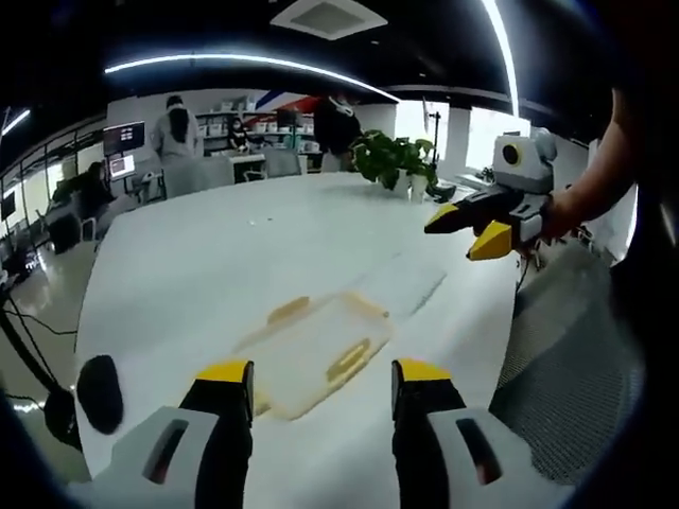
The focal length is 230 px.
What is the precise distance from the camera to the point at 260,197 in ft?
2.58

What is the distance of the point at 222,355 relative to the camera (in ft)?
0.70

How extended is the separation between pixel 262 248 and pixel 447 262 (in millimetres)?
383

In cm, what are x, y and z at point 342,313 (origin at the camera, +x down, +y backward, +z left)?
(7.5, -29.0, -1.2)

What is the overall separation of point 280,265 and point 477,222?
1.028 feet

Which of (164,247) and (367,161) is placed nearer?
(164,247)

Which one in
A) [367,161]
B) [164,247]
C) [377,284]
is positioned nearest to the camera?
[377,284]

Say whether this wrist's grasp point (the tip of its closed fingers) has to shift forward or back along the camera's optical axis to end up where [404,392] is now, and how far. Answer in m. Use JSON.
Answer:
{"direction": "back", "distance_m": 0.051}

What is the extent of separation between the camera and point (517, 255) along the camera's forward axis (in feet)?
1.65

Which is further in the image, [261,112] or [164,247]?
[261,112]

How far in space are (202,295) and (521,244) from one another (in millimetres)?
415

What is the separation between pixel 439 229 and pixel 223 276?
0.33 meters

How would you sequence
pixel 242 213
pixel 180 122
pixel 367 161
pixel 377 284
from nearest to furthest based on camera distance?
pixel 377 284 → pixel 242 213 → pixel 367 161 → pixel 180 122

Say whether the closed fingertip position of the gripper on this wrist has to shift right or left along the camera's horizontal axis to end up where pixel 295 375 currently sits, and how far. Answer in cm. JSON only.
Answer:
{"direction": "left", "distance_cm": 3.5}

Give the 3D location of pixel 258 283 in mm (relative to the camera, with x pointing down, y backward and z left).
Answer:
(42, -335, 116)

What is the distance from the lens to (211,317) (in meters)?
0.26

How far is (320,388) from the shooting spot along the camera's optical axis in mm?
191

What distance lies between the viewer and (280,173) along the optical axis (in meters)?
2.63

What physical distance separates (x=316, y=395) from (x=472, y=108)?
20.974 feet

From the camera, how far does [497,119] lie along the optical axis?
3590mm

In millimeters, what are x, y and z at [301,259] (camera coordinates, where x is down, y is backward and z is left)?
(5, -409, 57)

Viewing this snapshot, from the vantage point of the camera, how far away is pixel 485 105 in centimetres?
362.2

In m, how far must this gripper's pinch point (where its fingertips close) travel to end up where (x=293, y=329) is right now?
0.15

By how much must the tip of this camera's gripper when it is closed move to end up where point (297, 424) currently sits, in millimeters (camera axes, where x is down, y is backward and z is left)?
(97, -31, 28)

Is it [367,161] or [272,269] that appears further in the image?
[367,161]

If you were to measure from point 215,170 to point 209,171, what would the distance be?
0.05 meters

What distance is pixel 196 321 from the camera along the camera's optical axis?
0.25m
